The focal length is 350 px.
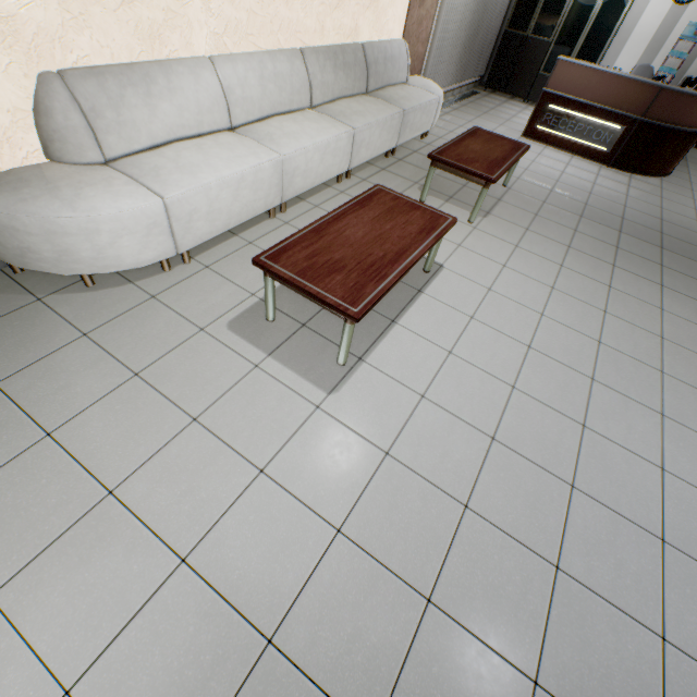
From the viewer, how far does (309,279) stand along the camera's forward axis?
2.11 meters

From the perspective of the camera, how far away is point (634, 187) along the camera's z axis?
18.7ft

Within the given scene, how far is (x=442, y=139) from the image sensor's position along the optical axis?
585 centimetres

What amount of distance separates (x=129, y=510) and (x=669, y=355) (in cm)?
408

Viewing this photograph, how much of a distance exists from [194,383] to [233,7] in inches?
128

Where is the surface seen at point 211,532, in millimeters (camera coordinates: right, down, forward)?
(-642, 862, 1638)

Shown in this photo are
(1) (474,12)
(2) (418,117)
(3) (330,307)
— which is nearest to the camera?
(3) (330,307)

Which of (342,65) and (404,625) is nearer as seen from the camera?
(404,625)

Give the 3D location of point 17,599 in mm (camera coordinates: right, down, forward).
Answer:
(-1316, 1000, 1388)

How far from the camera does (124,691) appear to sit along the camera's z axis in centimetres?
127

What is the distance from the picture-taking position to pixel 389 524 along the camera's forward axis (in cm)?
177

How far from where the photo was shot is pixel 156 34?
262 cm

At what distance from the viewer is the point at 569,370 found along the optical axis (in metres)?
2.69

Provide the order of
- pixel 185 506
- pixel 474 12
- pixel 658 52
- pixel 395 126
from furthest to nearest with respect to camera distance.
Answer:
pixel 658 52 > pixel 474 12 > pixel 395 126 > pixel 185 506

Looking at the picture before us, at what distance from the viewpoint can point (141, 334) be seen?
2320mm

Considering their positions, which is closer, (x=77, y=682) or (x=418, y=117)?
(x=77, y=682)

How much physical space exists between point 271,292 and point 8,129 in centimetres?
193

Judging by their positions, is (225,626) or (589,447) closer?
(225,626)

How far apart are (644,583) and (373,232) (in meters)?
2.56

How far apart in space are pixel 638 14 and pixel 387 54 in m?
6.50

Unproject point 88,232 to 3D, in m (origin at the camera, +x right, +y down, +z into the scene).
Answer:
(-1.62, -0.72, 2.18)

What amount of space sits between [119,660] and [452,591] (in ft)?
4.55

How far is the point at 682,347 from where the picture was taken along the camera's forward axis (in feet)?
10.1
